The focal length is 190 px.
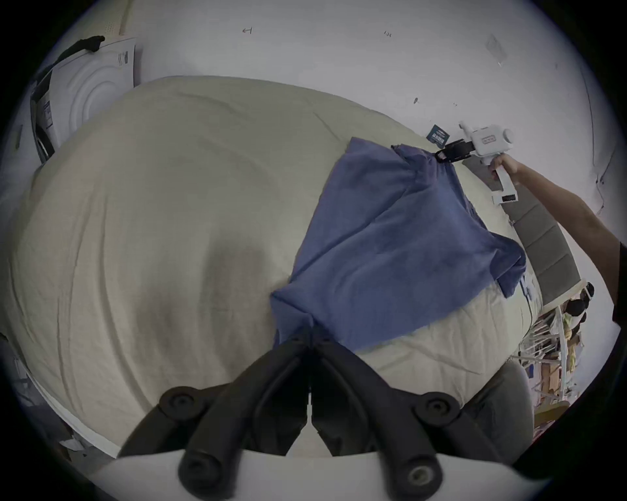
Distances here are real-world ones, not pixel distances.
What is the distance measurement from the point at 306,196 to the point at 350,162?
0.12 m

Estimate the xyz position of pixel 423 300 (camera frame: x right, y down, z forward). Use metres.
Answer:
(0.130, 0.059, 0.191)

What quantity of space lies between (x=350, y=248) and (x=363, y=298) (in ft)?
0.17

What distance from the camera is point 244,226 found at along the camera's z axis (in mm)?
161

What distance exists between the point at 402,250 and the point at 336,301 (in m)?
0.11

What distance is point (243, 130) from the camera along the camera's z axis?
0.809ft

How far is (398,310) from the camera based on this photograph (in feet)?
0.57

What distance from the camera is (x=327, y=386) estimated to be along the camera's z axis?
0.07 m

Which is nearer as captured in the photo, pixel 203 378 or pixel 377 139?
pixel 203 378

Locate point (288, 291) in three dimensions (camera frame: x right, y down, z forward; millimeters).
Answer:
(-20, 32, 144)

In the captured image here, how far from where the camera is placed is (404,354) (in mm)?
151

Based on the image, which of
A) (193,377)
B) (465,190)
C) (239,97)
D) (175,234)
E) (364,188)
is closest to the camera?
(193,377)

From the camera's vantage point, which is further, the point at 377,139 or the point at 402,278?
the point at 377,139

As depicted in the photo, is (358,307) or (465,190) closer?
(358,307)

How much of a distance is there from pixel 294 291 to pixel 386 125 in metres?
0.78

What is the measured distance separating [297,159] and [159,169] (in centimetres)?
18.6

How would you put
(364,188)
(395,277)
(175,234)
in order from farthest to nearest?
(364,188), (395,277), (175,234)

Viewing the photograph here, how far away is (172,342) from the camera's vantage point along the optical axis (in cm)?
9.7

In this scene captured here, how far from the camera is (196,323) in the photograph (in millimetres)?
110

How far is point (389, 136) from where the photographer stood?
0.50 metres

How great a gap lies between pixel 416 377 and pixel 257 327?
6.41 inches

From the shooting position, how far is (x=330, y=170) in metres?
0.25

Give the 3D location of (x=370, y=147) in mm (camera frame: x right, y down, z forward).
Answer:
(110, -205, 316)
